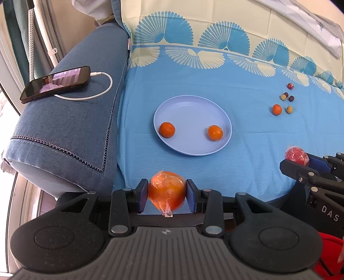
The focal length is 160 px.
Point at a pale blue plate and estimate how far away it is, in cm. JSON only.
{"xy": [189, 112], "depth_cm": 44.2}
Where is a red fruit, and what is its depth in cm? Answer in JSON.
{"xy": [297, 156], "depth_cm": 14.7}
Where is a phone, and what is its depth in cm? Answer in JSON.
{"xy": [56, 82], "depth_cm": 25.4}
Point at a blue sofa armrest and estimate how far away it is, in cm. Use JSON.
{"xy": [64, 133], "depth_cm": 22.4}
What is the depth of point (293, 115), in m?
0.468
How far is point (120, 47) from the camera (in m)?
0.496
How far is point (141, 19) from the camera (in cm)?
52.8
